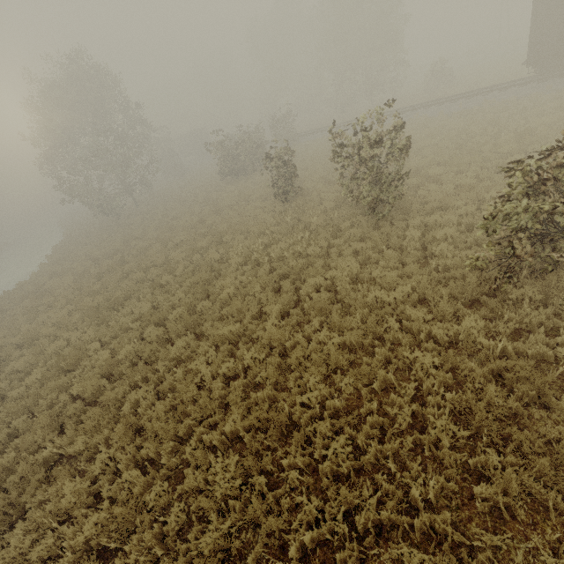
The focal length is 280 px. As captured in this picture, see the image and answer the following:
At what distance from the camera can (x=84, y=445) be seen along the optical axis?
22.4ft

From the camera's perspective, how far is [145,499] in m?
5.35

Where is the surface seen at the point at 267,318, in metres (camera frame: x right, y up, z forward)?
(-0.41, -1.04, 8.01)

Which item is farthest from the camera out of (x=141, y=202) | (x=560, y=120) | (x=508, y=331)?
(x=141, y=202)

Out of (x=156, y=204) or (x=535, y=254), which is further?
(x=156, y=204)

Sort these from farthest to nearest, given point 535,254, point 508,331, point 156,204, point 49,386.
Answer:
point 156,204 → point 49,386 → point 535,254 → point 508,331

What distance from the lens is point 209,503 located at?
518 cm

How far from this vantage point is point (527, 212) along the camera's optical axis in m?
5.70

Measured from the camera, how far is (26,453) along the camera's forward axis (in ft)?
23.9

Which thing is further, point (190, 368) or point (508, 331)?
point (190, 368)

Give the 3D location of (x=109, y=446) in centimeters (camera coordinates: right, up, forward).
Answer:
(-418, -399, 684)

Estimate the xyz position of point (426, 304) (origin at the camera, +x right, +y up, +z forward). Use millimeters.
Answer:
(3670, -572, 7184)

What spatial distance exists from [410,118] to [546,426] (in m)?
24.3

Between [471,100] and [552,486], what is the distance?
1003 inches

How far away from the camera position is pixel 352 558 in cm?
376

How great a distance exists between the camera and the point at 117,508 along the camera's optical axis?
16.6 feet

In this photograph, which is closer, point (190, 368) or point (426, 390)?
point (426, 390)

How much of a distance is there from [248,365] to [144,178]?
34675 millimetres

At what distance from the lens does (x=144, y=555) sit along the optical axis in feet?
15.0

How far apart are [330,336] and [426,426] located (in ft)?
8.99

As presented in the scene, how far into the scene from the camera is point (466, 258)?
7.61 m
